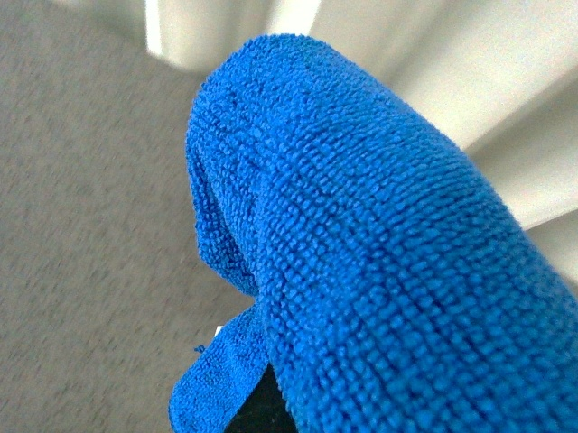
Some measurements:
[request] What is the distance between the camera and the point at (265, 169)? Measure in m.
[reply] About 0.076 m
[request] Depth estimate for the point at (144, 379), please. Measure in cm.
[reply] About 30.4 cm
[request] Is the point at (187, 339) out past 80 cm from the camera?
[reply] No
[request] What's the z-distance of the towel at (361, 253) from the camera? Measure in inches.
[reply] About 2.4 in
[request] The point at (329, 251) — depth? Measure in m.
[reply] About 0.064 m
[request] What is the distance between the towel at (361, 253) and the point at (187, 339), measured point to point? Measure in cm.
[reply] About 30.2 cm
